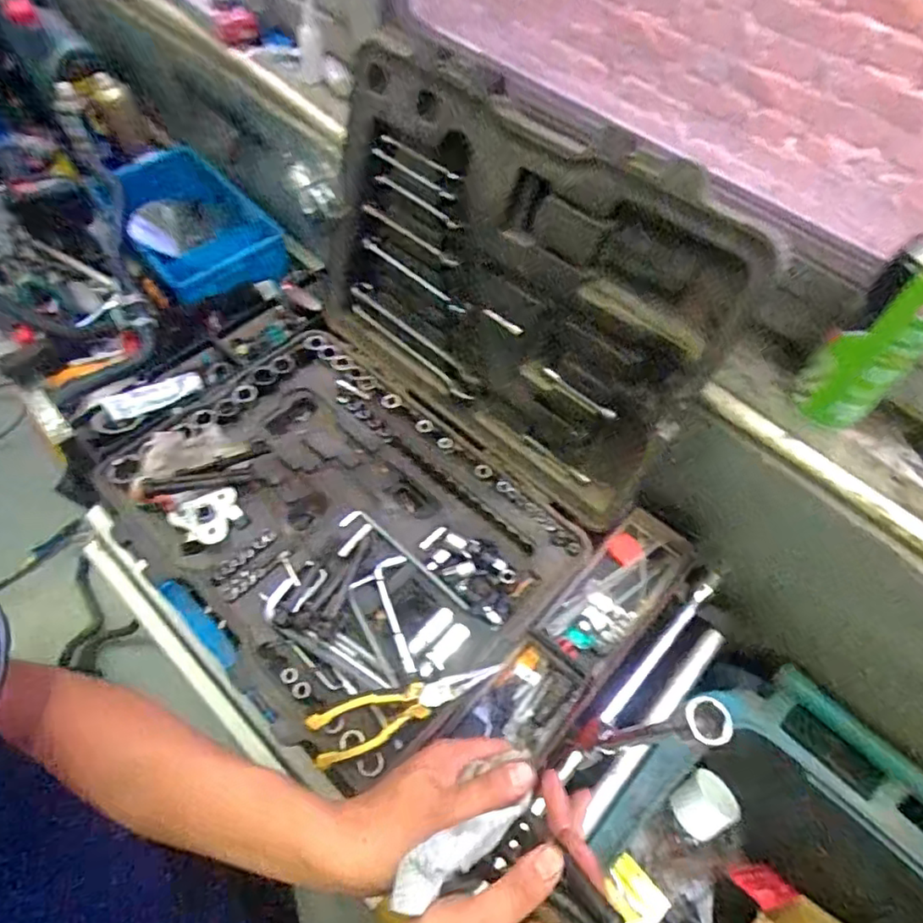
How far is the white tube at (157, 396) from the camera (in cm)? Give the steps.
Edge pixels: (103, 411), (203, 381)
Physical span ≈ 13.2 cm
Span in the image = √((203 − 103)² + (411 − 381)²) = 104 px
Focal length ≈ 590 px
Depth = focal length × physical span ÷ span in the image = 590 × 13.2 ÷ 104 = 74.9 cm
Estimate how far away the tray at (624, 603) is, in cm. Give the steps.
Edge pixels: (670, 528), (562, 658)
Physical span ≈ 19.0 cm
Span in the image = √((670 − 562)² + (658 − 528)²) = 169 px
Depth = focal length × physical span ÷ span in the image = 590 × 19.0 ÷ 169 = 66.3 cm
